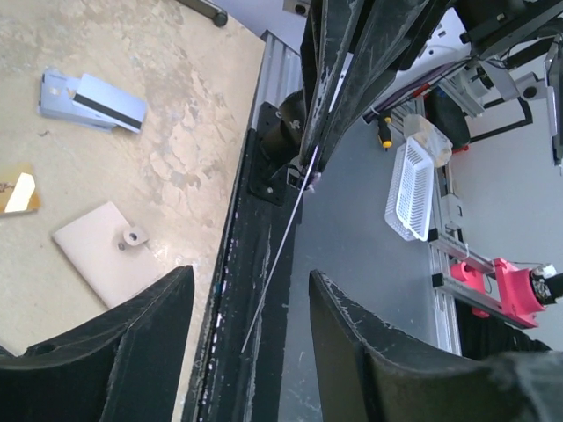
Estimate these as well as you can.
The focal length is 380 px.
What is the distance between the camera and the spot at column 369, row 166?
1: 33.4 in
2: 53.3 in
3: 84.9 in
1

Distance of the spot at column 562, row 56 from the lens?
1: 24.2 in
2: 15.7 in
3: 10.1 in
1

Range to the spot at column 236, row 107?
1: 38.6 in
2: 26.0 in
2

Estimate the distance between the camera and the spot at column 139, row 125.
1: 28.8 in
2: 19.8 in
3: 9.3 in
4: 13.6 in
2

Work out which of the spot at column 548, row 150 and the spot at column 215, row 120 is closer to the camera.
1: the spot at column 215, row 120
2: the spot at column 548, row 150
1

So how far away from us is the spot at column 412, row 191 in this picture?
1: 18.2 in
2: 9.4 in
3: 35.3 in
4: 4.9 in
3

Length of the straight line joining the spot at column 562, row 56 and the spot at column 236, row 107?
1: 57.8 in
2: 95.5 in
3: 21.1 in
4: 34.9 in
3

